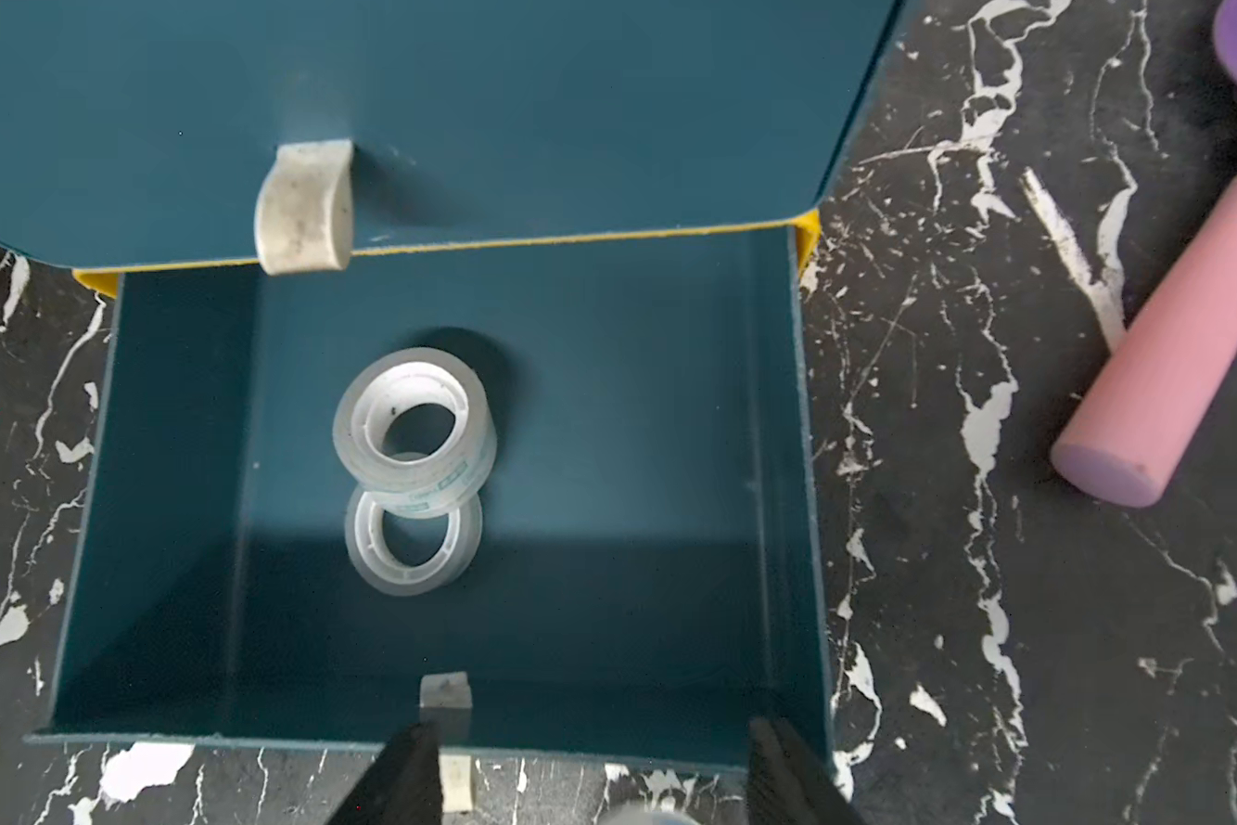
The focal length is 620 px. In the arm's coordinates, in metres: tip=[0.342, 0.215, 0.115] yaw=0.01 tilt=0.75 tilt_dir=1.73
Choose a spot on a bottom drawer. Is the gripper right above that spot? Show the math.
Bottom drawer: at (631, 626)
Going straight down, the gripper lands at: (645, 669)
Error right in the picture ~ -0.004 m
Error up in the picture ~ 0.012 m
Picture right, in the arm's axes = (cos(yaw), sin(yaw)) = (cos(0.01), sin(0.01)) = (1.000, 0.010)
Picture up, in the arm's axes = (-sin(yaw), cos(yaw)) = (-0.010, 1.000)
Move = error right * picture right + error up * picture up = -0.004 * (1.000, 0.010) + 0.012 * (-0.010, 1.000) = (-0.004, 0.012) m
Target = tip + move = (0.342, 0.215) + (-0.004, 0.012) = (0.338, 0.227) m
Length of the move = sqrt((-0.004)**2 + 0.012**2) = 0.013 m
Lined up (within 0.02 m)? 0.013 < 0.02, so yes
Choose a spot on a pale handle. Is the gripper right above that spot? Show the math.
Pale handle: at (1119, 448)
Going straight down, the gripper lands at: (645, 669)
Error right in the picture ~ 0.128 m
Error up in the picture ~ 0.056 m
Picture right, in the arm's axes = (cos(yaw), sin(yaw)) = (cos(0.01), sin(0.01)) = (1.000, 0.010)
Picture up, in the arm's axes = (-sin(yaw), cos(yaw)) = (-0.010, 1.000)
Move = error right * picture right + error up * picture up = 0.128 * (1.000, 0.010) + 0.056 * (-0.010, 1.000) = (0.127, 0.057) m
Target = tip + move = (0.342, 0.215) + (0.127, 0.057) = (0.469, 0.272) m
Length of the move = sqrt(0.127**2 + 0.057**2) = 0.139 m
Lined up (within 0.02 m)? 0.139 >= 0.02, so no
